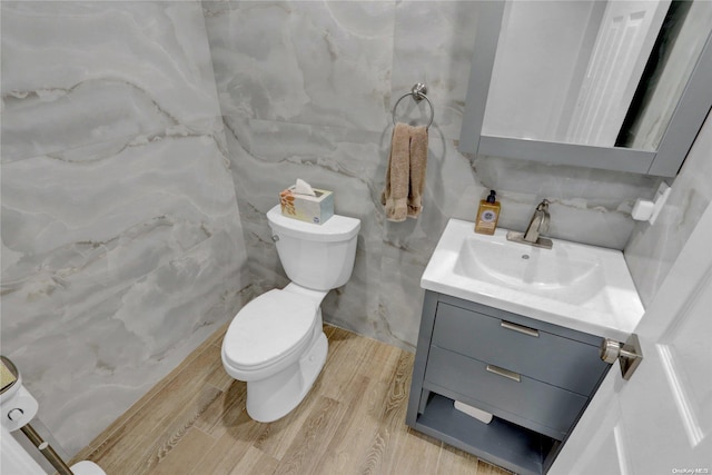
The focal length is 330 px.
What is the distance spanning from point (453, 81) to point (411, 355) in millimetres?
1348

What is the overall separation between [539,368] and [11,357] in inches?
65.4

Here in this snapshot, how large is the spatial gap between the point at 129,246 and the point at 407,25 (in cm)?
133

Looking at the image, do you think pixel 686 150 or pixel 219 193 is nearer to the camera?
pixel 686 150

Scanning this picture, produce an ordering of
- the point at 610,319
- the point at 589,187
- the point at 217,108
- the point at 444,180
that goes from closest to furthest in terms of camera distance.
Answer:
the point at 610,319
the point at 589,187
the point at 444,180
the point at 217,108

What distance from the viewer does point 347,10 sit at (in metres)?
1.17

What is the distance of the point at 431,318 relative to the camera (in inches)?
43.4

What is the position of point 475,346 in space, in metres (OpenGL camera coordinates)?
(0.39, -0.36, -1.08)

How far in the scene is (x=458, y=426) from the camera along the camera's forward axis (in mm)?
1384

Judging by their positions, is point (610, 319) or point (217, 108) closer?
point (610, 319)

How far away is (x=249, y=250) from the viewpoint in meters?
1.96

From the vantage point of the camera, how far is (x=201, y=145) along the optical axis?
1537 millimetres

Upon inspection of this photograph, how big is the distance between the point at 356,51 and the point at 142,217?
107 centimetres

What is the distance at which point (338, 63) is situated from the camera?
1.26 m

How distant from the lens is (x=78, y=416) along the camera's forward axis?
129 centimetres

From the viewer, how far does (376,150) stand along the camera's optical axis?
1363 mm

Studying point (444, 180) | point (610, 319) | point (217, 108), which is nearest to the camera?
point (610, 319)

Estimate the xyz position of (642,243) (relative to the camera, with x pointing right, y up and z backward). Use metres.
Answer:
(0.88, -0.02, -1.02)

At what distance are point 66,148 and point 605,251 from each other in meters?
1.85

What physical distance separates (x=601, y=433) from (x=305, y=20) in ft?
4.96

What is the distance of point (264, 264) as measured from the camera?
1963mm

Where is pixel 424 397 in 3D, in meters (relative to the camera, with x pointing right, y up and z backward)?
(0.28, -0.66, -1.35)
